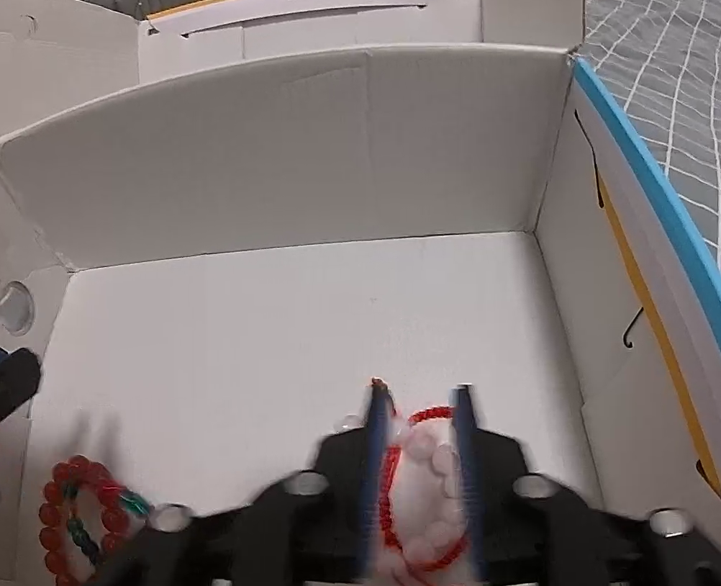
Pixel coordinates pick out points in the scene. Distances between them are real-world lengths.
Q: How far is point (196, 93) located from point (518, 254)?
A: Roughly 19.3 cm in a straight line.
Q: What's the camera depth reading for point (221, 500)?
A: Around 18.6 cm.
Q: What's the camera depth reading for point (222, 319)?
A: Depth: 24.4 cm.
